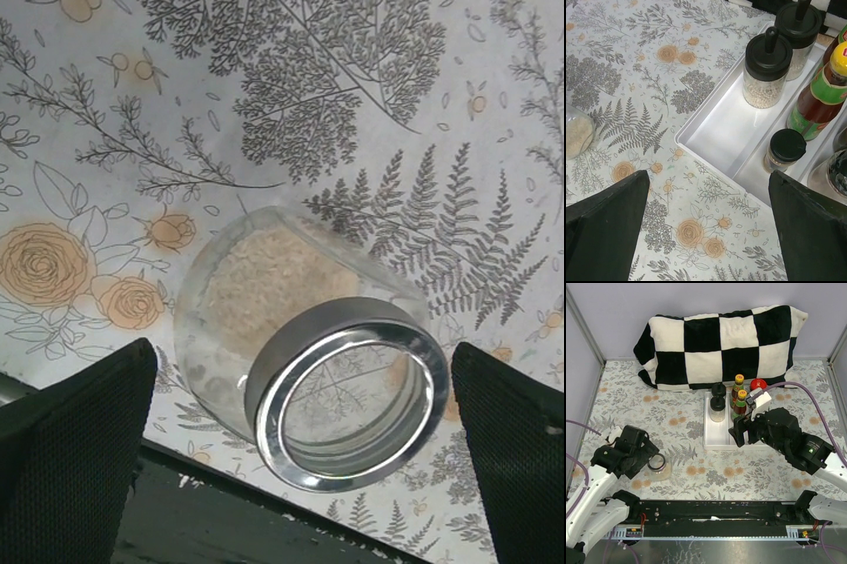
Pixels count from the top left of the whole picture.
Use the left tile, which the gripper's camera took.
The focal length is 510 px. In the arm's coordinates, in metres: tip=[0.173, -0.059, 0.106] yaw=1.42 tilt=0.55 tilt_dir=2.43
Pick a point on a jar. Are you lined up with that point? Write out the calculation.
Jar: at (330, 376)
Where the gripper would land: (305, 351)
Gap right in the picture ≈ 0.010 m
Gap up in the picture ≈ -0.014 m
Picture right, in the arm's axes = (cos(yaw), sin(yaw)) = (cos(1.42), sin(1.42)) = (0.150, 0.989)
Picture up, in the arm's axes = (-sin(yaw), cos(yaw)) = (-0.989, 0.150)
Move = gap right × picture right + gap up × picture up = 0.010 × (0.150, 0.989) + (-0.014) × (-0.989, 0.150) = (0.015, 0.008) m
Target = tip + move = (0.173, -0.059) + (0.015, 0.008) = (0.188, -0.051) m
Distance to move = √(0.015² + 0.008²) = 0.017 m
Lined up (within 0.02 m)? 0.017 < 0.02, so yes
